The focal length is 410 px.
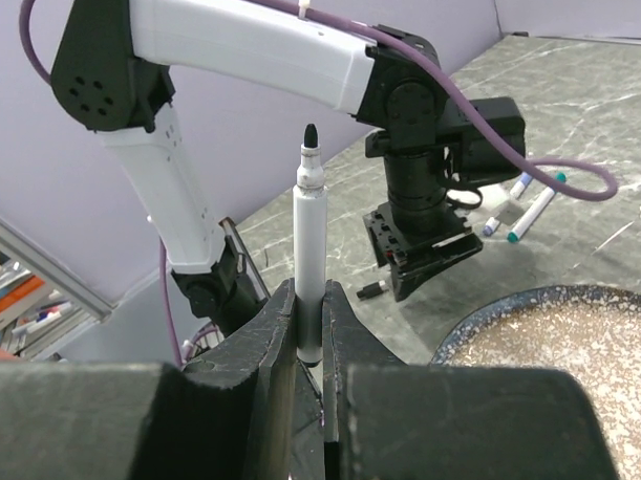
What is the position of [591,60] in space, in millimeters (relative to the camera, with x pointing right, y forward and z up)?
(454, 678, 302)

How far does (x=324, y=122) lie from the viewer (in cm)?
82.8

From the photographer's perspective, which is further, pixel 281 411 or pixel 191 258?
pixel 191 258

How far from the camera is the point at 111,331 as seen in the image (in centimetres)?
75.7

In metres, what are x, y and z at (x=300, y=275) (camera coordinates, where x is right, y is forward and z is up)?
(-0.006, 0.122, -0.010)

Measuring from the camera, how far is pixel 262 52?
308 mm

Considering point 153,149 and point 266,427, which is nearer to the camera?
point 266,427

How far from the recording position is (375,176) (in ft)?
2.378

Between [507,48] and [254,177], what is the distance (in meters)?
0.578

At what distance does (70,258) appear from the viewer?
748 mm

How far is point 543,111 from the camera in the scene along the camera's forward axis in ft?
2.105

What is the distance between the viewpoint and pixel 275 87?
325 millimetres

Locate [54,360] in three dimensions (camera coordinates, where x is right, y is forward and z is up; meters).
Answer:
(-0.500, 0.771, -0.225)

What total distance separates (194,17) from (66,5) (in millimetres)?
428

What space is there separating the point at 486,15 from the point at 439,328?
746mm

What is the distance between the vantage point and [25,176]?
0.658m

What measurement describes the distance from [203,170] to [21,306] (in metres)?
0.588

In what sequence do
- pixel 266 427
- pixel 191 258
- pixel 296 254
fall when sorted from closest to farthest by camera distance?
pixel 266 427, pixel 296 254, pixel 191 258

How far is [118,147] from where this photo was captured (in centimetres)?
37.1

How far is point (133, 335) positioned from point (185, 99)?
1.378 ft

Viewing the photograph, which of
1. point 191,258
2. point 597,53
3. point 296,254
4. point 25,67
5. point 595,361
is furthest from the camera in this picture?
point 597,53

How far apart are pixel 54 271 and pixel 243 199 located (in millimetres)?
362
